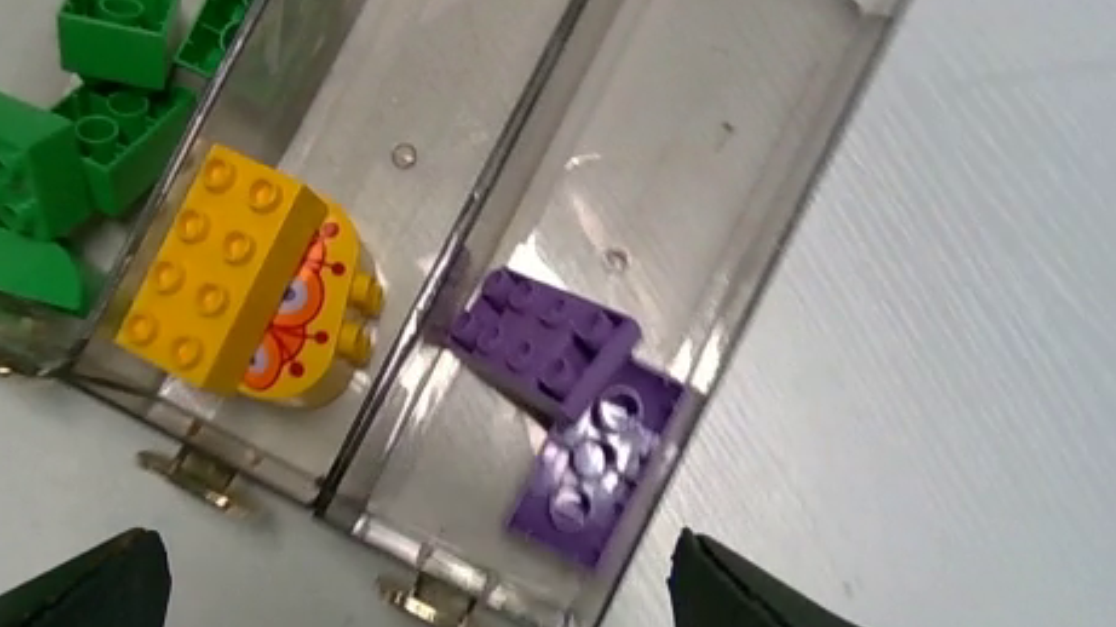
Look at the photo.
Scanning sideways across the image, starting from which edge, right or left, would the green lego seen at x=114, y=18 turn up sooner? -> left
If the photo were rotated 180 degrees, which side of the purple lego seen at x=541, y=344 would the green lego seen at x=114, y=18 be on, left or right? -> right
After mirroring the image top-to-bottom, which would appear higher, the purple lego seen at x=541, y=344 or the green lego seen at x=114, y=18? -> the purple lego
